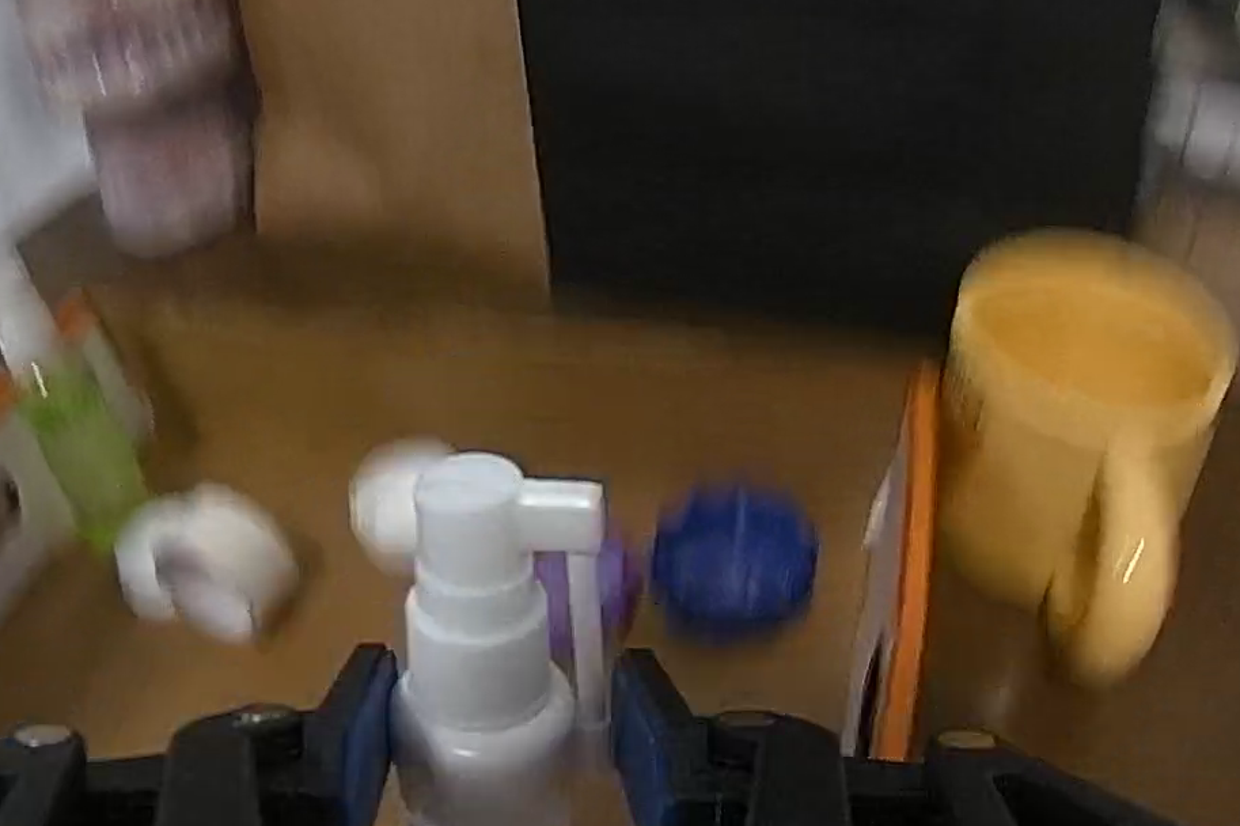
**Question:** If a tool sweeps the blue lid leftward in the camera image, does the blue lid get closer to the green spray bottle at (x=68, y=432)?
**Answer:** Yes.

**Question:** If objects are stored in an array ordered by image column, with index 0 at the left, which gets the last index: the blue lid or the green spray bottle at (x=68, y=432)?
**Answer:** The blue lid.

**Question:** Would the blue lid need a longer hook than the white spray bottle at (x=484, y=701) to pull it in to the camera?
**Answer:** Yes.

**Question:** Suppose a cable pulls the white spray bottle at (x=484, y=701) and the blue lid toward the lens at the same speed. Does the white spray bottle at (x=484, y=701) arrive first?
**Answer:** Yes.

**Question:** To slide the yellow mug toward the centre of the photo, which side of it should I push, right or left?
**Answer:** Right.

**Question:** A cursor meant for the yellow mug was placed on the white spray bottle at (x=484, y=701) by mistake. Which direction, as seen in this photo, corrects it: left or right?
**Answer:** Right.

